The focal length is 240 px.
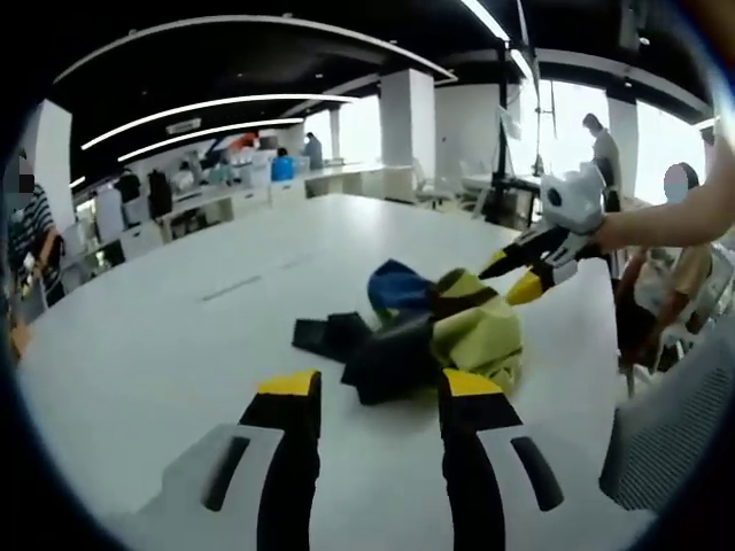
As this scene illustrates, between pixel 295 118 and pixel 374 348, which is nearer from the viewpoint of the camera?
pixel 374 348

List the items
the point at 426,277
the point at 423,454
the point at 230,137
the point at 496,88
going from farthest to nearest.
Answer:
the point at 230,137, the point at 496,88, the point at 426,277, the point at 423,454

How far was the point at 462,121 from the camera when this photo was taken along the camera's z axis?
11.960 feet

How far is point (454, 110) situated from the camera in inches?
144.35

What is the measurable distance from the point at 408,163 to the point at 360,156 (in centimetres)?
156.3

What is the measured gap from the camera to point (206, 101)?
9.106 feet

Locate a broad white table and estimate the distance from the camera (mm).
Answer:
[172, 333], 271 mm

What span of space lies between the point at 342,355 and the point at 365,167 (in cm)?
325.7

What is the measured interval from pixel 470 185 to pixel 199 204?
2.496 metres

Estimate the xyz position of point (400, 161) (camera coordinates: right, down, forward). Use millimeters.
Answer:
(390, -1877, 3843)

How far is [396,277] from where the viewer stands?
0.308 meters

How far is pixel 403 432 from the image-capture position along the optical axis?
17.9cm

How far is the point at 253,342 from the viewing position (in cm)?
27.4

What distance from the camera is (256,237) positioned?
2.060 feet

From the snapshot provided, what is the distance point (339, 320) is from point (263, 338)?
10.9cm

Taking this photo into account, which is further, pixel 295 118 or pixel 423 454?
pixel 295 118

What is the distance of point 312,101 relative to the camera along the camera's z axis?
456.0cm

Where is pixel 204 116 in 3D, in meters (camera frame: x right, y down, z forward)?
(-3.723, -3.349, 3.445)
